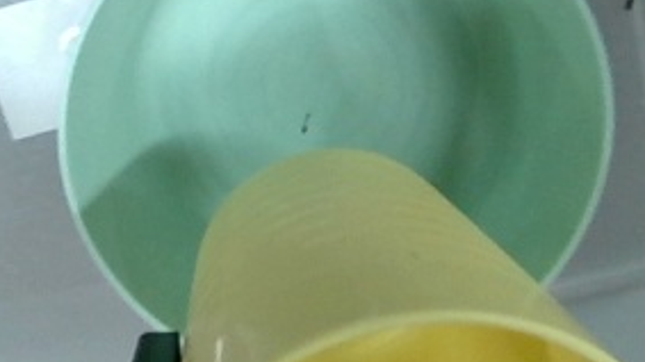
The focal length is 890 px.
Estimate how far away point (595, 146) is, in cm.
19.9
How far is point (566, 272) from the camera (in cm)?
25.2
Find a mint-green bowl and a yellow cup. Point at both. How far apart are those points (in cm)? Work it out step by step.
Mint-green bowl: pixel (331, 3), depth ≈ 22.8 cm
Yellow cup: pixel (361, 322), depth ≈ 12.0 cm
Difference across the image ≈ 5.4 cm
Depth difference = 22.8 − 12.0 = 10.8 cm
Distance = √(difference across the image² + depth difference²) = √(5.4² + 10.8²) = 12.1 cm
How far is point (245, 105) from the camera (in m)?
0.236
